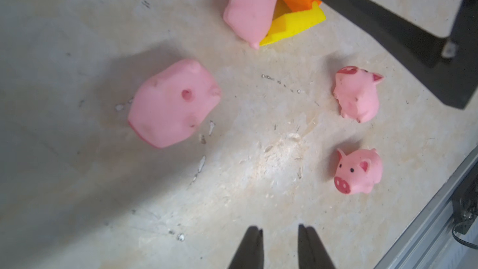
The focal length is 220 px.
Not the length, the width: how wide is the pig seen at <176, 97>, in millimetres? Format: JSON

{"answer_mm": 41}

